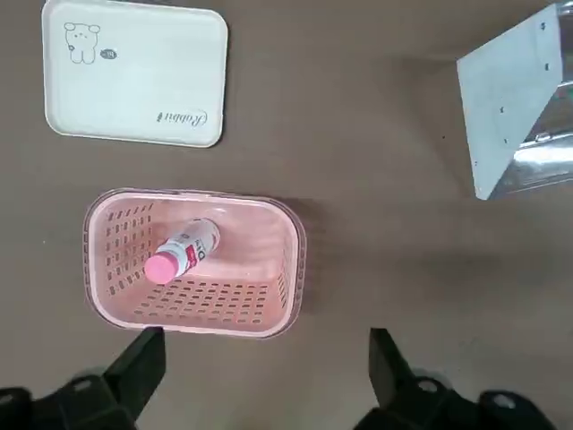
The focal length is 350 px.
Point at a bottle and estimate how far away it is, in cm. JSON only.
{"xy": [190, 246], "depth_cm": 48.7}
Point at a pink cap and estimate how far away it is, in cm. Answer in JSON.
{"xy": [162, 266], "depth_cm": 43.3}
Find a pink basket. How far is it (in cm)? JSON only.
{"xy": [243, 291], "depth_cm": 60.7}
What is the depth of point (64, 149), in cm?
61.6
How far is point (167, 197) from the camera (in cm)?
45.5
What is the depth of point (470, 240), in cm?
63.1
